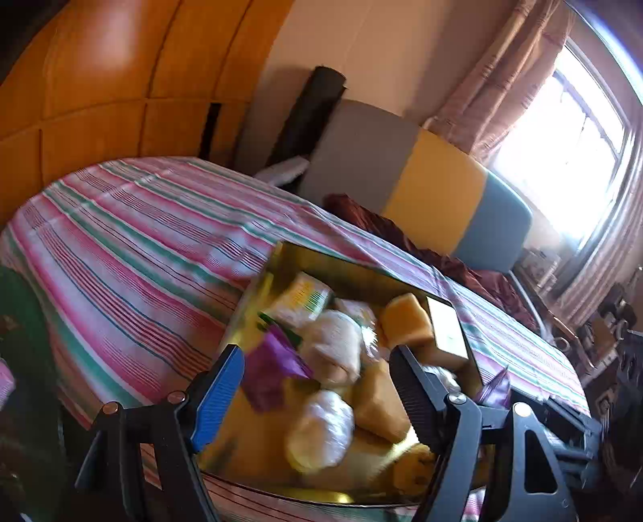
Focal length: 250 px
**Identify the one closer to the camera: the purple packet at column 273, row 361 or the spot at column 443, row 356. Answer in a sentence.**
Depth-wise, of the purple packet at column 273, row 361 and the spot at column 443, row 356, the nearer is the purple packet at column 273, row 361.

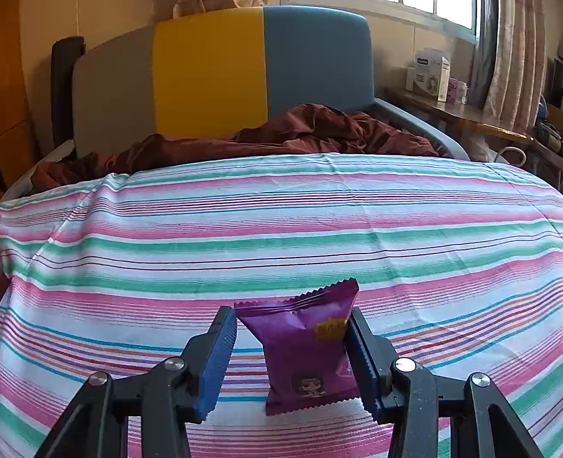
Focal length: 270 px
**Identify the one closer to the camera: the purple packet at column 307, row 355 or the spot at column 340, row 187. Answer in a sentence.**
Depth-wise, of the purple packet at column 307, row 355 and the spot at column 340, row 187, the nearer is the purple packet at column 307, row 355.

